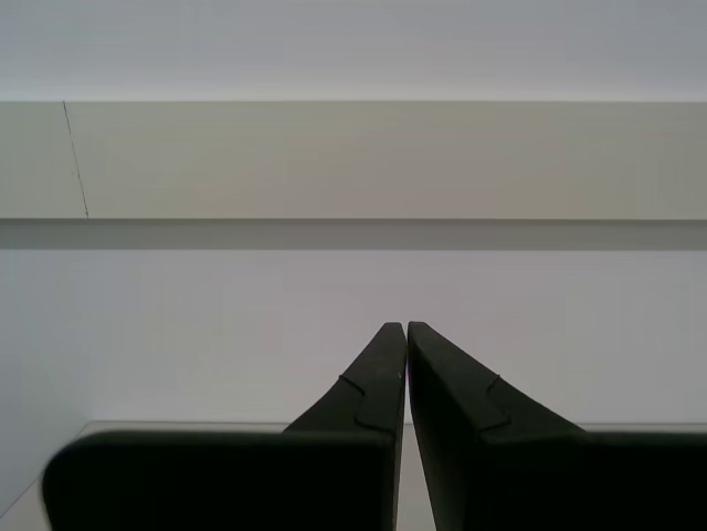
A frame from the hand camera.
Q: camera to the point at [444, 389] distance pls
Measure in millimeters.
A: The point at [444, 389] sits about 70 mm away.
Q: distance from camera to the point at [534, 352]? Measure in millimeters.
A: Approximately 543 mm.
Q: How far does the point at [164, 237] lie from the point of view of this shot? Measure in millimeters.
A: It's 497 mm away.
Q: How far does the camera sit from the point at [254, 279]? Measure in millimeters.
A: About 514 mm.
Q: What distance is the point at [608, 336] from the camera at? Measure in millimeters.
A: Maybe 536 mm.
